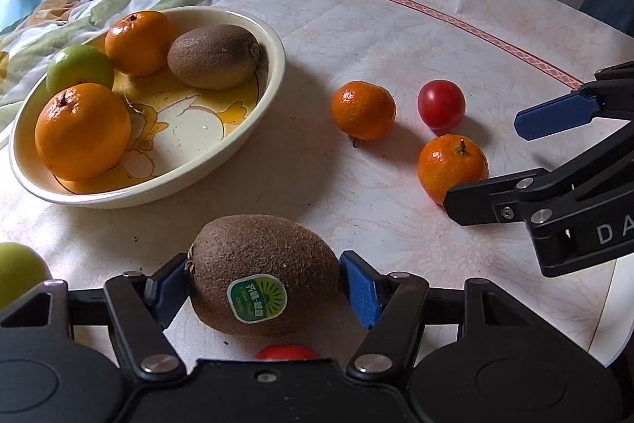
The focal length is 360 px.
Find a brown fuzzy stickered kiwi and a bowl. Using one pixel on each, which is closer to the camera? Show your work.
Brown fuzzy stickered kiwi: at (249, 264), depth ≈ 12.2 cm
Bowl: at (187, 131), depth ≈ 22.5 cm
Comparison: 12.2 < 22.5
Closer to the camera: brown fuzzy stickered kiwi
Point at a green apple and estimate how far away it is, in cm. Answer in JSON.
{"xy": [74, 65], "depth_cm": 22.0}
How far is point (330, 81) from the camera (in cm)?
25.0
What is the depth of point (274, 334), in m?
0.128
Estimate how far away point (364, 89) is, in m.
0.194
